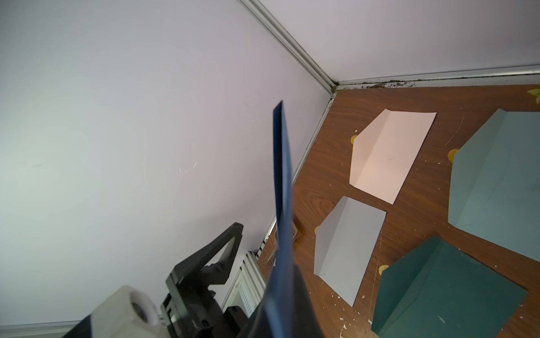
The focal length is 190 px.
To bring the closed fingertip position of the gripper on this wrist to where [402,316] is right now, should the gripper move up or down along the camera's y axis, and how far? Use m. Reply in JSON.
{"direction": "down", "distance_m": 0.217}

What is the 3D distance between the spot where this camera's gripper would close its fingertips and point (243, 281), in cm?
74.9

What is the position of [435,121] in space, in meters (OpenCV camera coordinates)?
(0.399, -0.107, 0.465)

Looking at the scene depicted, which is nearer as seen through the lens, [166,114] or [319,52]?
[166,114]

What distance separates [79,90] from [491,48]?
0.88 m

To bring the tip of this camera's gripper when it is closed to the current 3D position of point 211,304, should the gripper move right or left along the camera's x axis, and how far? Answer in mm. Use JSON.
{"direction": "left", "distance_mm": 69}

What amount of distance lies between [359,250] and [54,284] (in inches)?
32.02

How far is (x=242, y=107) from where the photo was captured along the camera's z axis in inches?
24.95

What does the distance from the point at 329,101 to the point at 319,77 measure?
0.11 meters

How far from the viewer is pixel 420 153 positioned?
46.3 centimetres

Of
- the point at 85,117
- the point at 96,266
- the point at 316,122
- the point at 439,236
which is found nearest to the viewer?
the point at 439,236

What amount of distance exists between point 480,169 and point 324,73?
20.52 inches

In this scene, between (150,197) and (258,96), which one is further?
(258,96)

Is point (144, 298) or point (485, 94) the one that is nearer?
point (144, 298)

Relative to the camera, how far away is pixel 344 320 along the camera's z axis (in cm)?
43.7

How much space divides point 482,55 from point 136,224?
0.94 meters

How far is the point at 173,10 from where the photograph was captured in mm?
493

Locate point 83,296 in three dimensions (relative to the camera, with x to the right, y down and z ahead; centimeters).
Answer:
(-55.6, 34.9, 55.0)

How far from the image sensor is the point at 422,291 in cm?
36.0

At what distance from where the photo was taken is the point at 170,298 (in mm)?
199

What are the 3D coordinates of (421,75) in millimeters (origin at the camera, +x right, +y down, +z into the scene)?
(401, -236, 514)

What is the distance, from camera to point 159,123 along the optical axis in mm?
535

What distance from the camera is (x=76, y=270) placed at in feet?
1.72

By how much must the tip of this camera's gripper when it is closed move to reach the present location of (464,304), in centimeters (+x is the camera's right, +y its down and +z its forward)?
(31.9, 16.2, 22.1)

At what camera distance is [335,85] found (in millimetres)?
763

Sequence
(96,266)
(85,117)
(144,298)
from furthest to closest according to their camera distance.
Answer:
(96,266) > (85,117) > (144,298)

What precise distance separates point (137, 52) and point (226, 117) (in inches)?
10.46
